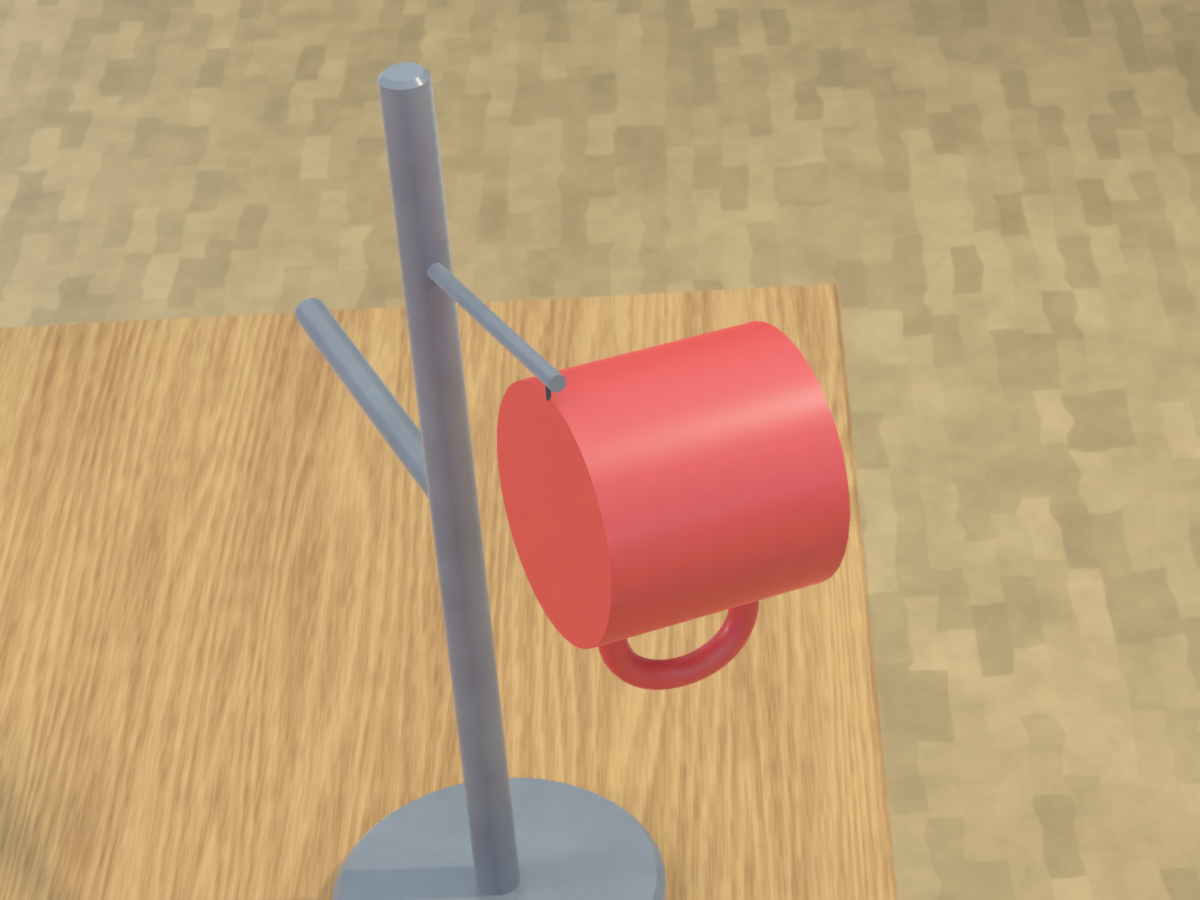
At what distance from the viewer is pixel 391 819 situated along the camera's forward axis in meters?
1.202

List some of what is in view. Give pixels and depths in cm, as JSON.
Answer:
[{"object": "mug", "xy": [673, 493], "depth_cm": 93.5}]

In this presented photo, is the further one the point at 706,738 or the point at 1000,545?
the point at 1000,545

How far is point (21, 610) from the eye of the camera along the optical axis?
1.356 m

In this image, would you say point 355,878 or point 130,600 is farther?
point 130,600

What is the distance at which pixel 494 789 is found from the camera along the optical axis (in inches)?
44.62

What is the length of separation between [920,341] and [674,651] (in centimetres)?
160.0

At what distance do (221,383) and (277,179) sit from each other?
1737 millimetres

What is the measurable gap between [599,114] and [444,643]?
2015mm

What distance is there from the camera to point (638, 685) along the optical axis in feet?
3.321

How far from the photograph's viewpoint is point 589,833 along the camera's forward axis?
1.187m

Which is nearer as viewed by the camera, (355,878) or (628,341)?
(355,878)

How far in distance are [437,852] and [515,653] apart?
142 mm

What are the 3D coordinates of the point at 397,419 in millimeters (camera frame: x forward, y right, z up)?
(1103, -72, 11)

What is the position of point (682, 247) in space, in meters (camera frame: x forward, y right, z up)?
(3.039, 0.081, 0.198)

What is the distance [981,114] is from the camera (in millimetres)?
3223

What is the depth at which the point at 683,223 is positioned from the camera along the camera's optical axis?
121.19 inches

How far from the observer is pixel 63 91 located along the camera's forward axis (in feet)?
11.200
